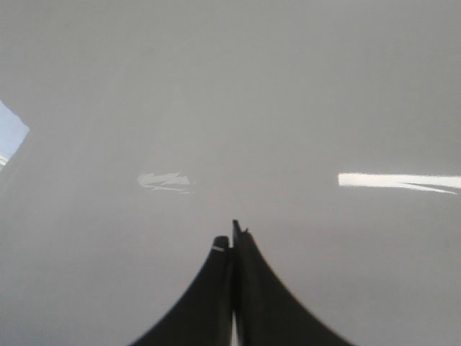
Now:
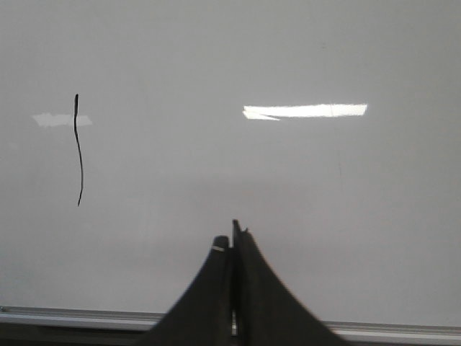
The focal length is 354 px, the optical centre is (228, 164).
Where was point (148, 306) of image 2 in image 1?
out of view
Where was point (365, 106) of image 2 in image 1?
out of view
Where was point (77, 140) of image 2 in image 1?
hidden
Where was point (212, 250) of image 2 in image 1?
on the gripper
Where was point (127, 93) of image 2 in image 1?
hidden
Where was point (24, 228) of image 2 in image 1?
out of view
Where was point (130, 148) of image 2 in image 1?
hidden
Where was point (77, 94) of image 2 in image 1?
hidden
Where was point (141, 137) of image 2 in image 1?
hidden
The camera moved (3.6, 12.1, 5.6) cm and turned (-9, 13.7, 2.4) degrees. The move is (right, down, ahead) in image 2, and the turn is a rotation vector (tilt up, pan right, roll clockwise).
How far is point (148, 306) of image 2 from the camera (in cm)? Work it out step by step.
Match in image 1: out of view, so can't triangulate
Depth by eye ≈ 37.2 cm
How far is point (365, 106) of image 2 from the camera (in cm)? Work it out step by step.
Match in image 1: out of view, so can't triangulate
Depth by eye ≈ 32.7 cm
